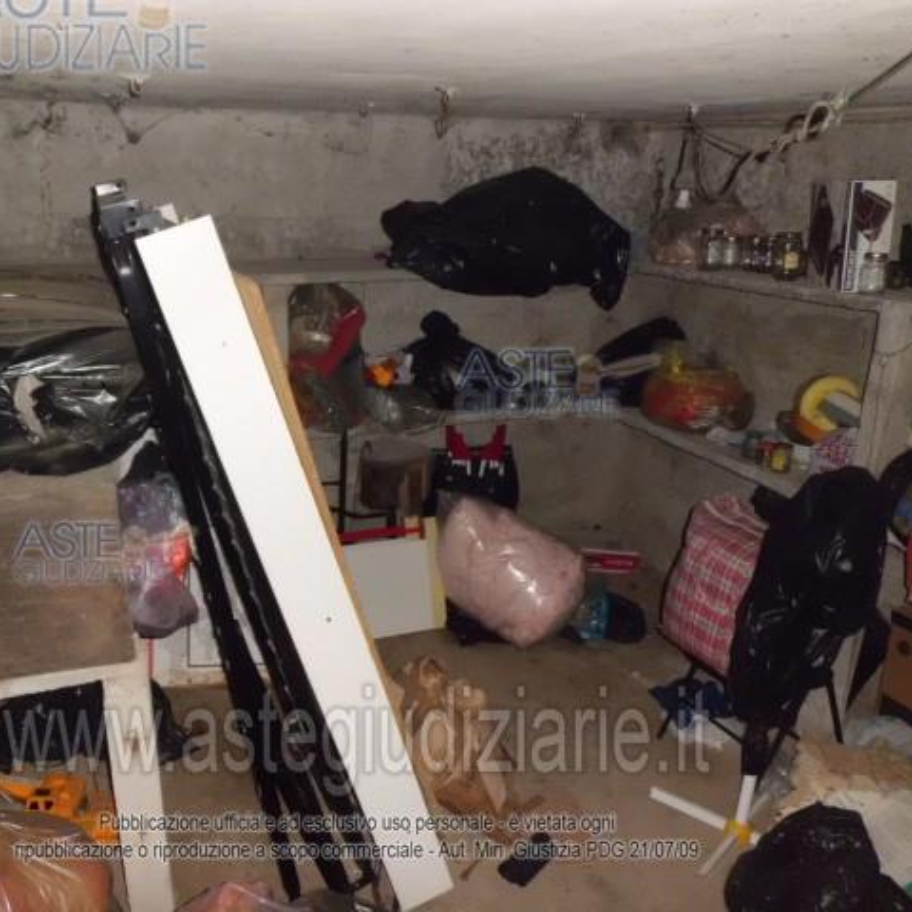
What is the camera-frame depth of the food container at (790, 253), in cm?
236.0
